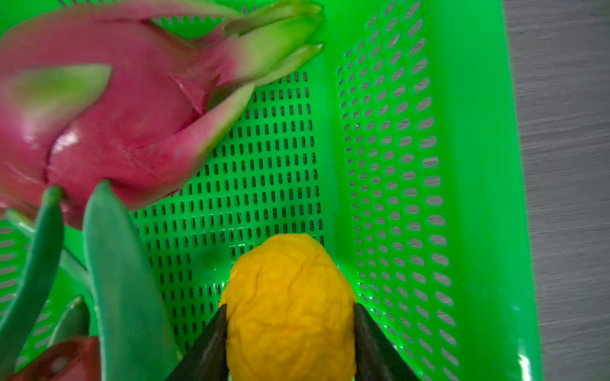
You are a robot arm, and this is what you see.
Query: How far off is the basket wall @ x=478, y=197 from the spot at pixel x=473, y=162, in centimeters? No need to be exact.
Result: 1 cm
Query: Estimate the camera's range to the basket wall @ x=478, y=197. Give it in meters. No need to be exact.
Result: 0.07 m
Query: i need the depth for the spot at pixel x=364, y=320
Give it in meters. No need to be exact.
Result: 0.07 m
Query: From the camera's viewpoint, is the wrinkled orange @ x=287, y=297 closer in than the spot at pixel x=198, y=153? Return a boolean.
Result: true
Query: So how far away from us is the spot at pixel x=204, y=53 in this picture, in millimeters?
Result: 101 mm
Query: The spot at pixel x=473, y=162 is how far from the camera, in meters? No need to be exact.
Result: 0.07 m
